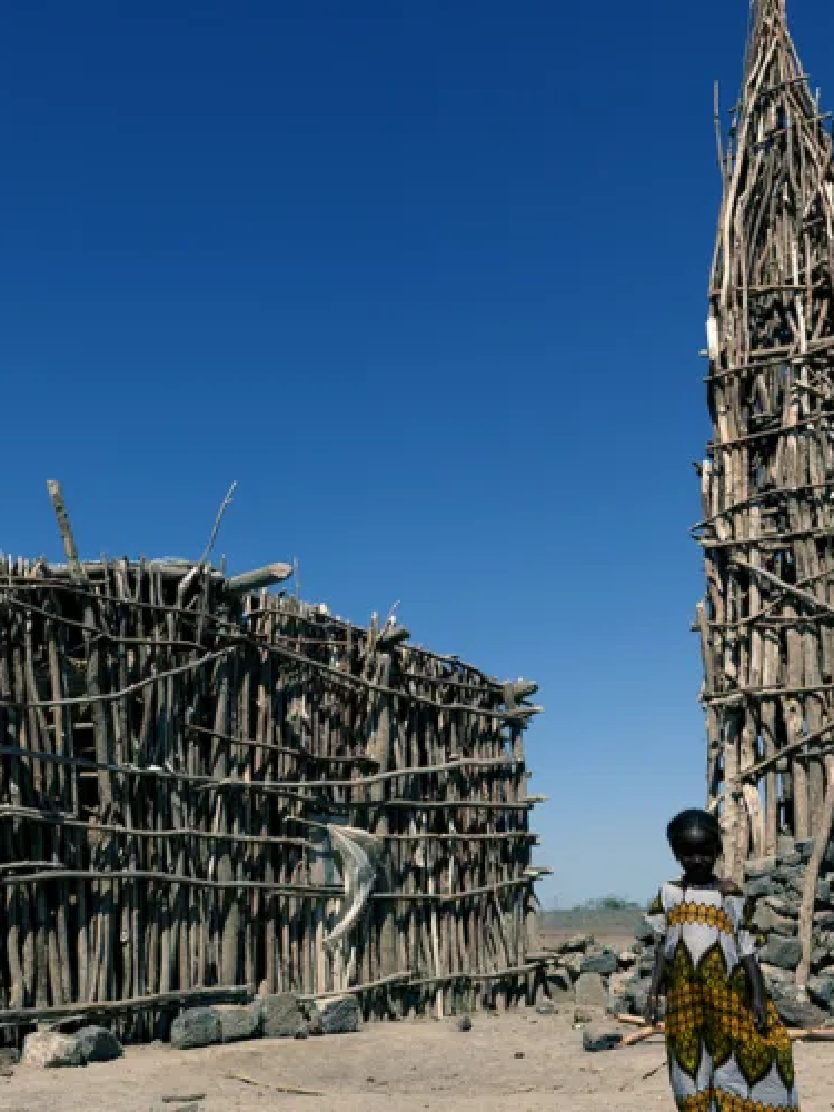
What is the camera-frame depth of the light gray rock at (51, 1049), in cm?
840.6
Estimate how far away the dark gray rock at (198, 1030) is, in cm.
936.7
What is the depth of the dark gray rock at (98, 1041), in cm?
863.3
